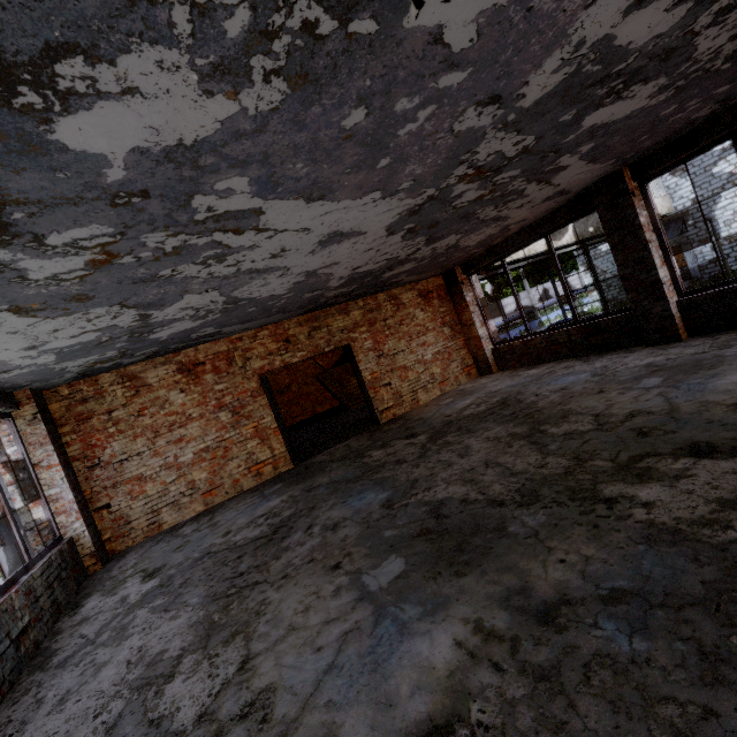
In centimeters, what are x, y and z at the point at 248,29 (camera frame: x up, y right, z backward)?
(146, -52, -159)

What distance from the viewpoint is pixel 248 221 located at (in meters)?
3.27

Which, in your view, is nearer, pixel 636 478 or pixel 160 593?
pixel 636 478

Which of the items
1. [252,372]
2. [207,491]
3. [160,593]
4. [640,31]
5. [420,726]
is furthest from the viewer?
[252,372]

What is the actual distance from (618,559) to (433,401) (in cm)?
748

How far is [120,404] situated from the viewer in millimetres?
7027

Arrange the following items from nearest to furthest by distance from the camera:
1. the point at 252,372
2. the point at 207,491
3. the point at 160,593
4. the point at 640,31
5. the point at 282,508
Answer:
the point at 640,31 → the point at 160,593 → the point at 282,508 → the point at 207,491 → the point at 252,372

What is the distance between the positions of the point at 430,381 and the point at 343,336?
9.08 ft

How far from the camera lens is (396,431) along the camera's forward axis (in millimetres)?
7906

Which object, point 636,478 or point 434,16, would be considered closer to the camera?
point 434,16

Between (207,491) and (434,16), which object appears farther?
(207,491)

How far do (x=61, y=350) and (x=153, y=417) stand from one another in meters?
2.71

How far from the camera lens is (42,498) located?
5824mm

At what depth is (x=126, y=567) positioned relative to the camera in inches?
224

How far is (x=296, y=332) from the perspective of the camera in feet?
28.7

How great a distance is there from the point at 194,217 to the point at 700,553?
158 inches

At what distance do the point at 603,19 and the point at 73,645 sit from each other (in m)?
7.03

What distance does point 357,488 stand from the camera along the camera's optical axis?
207 inches

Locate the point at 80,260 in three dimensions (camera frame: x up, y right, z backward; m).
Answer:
(0.84, -2.25, -2.88)

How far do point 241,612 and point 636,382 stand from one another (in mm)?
5674

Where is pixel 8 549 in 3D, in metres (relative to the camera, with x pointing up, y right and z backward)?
(-3.29, -6.52, -6.68)

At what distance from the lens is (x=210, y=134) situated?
2.09 m

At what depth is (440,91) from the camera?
2490 millimetres
